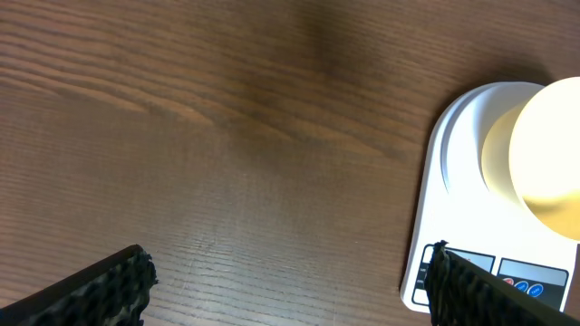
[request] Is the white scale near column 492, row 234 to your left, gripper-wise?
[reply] nope
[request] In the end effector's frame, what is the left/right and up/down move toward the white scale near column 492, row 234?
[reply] right by 17.8 cm; down by 9.8 cm
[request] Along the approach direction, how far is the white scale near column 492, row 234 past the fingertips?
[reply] 13.5 cm
